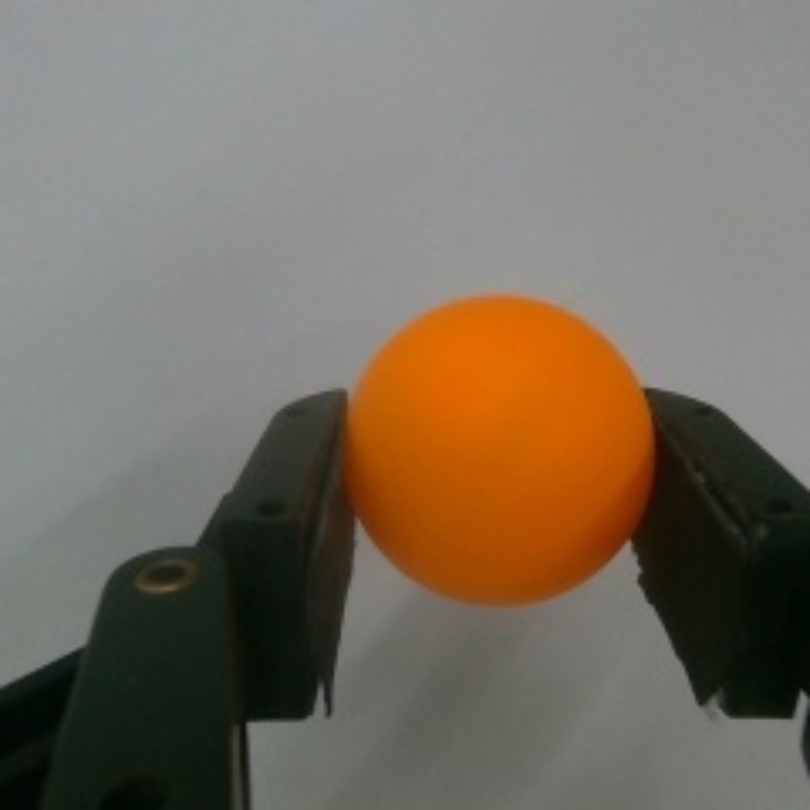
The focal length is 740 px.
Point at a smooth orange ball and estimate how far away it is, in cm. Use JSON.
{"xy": [497, 470], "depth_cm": 7.1}
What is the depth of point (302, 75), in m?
0.237
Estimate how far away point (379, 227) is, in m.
0.205
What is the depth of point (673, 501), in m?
0.083
